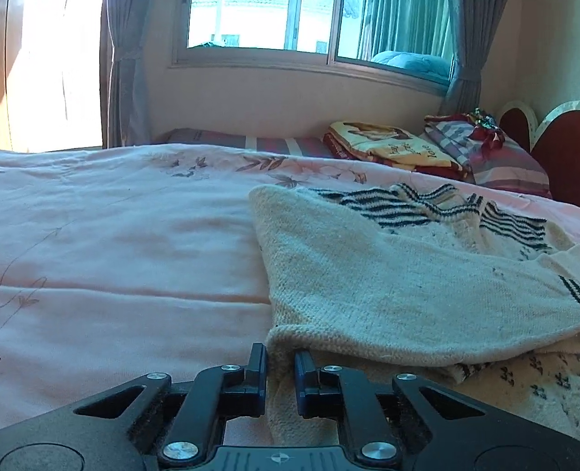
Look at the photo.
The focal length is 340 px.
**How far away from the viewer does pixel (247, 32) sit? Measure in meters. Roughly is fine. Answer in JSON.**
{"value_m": 1.73}

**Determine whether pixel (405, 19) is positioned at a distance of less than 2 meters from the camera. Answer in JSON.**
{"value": false}

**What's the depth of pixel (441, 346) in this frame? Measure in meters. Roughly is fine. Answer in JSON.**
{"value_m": 0.15}

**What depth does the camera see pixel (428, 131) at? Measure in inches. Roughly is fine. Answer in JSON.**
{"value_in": 68}

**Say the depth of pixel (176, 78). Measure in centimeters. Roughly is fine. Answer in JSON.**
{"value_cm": 165}

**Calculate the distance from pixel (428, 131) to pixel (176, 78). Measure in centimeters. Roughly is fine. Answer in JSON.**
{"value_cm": 141}

